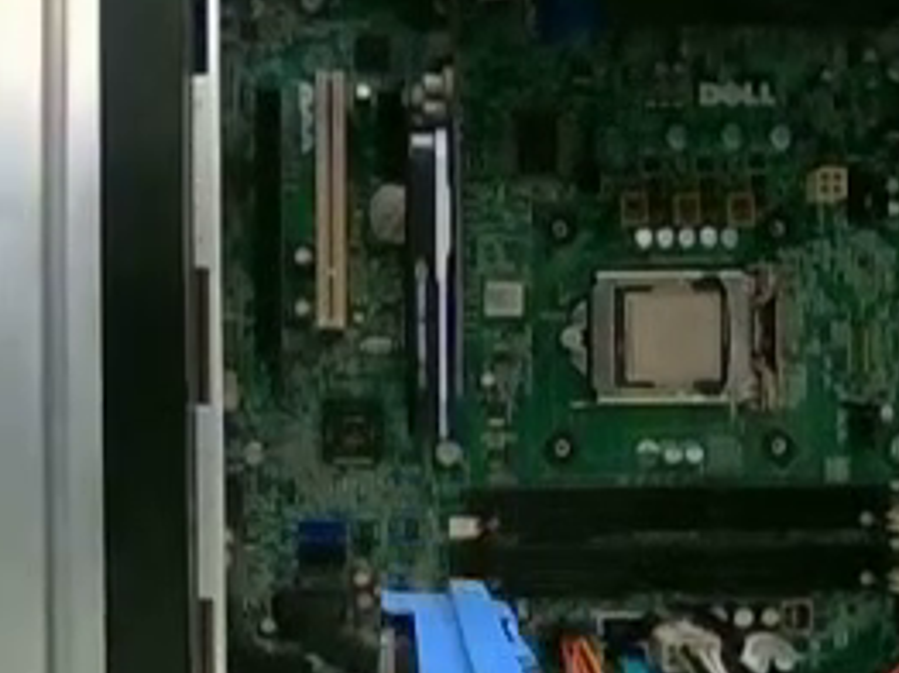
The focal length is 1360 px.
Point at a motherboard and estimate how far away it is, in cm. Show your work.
Position in the image: (571, 286)
Endpoints: (561, 623), (579, 15)
Span in pixels = √((579 - 561)² + (623 - 15)²) = 608 px
Actual span ≈ 20.7 cm
Distance from the camera = focal length · actual span / span in pixels = 1360 · 20.7 / 608 = 46.3 cm
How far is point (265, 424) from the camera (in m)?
0.46
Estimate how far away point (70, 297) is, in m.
0.48
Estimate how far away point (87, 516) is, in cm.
47.5
